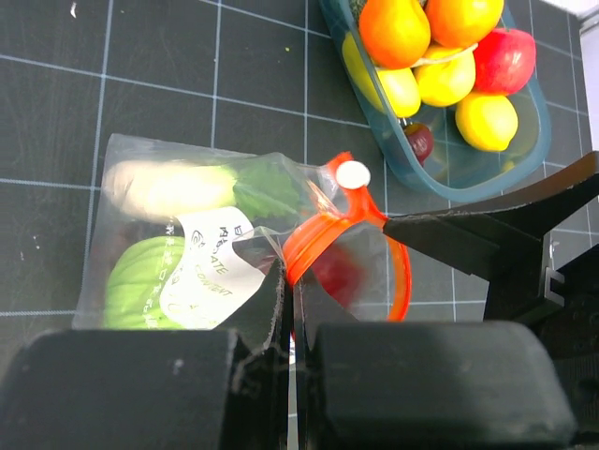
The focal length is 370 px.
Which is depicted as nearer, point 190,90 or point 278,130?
point 190,90

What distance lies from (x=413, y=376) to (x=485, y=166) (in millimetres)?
570

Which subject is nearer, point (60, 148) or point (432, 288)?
point (60, 148)

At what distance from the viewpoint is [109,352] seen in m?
0.033

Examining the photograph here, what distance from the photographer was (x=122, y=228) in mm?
272

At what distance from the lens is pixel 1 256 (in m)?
0.292

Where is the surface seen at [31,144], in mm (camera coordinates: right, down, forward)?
(-230, -70, 310)

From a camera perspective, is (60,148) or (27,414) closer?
(27,414)

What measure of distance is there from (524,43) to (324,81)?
237 mm

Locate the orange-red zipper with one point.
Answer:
[318,239]

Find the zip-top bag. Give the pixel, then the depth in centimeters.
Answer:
(122, 150), 31.9 centimeters

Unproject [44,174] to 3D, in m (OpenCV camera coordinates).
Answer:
(-0.219, -0.045, 0.311)

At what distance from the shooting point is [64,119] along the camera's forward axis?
12.71 inches

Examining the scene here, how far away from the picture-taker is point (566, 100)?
2.077 feet

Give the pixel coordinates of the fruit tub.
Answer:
(449,178)

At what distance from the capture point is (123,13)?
0.355 metres

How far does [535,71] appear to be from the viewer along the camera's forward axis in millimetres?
607

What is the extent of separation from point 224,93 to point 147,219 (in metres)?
0.190

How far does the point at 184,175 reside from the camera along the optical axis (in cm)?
25.4

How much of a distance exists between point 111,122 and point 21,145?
74mm
